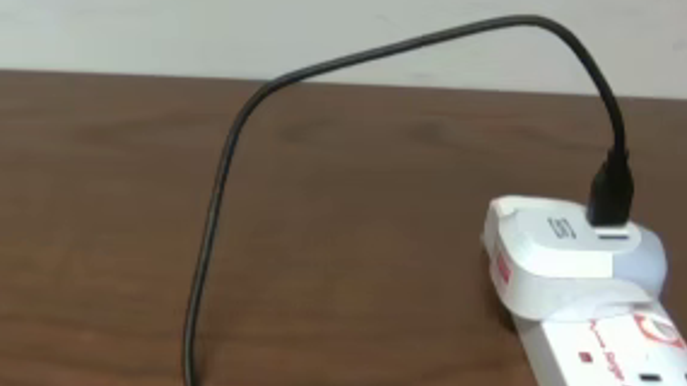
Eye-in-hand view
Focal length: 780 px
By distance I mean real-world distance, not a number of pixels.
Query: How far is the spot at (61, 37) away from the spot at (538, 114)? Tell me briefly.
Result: Around 0.367 meters.
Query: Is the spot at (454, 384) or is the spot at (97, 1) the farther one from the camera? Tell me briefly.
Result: The spot at (97, 1).
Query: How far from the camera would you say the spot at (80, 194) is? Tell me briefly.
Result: 0.451 meters or so.
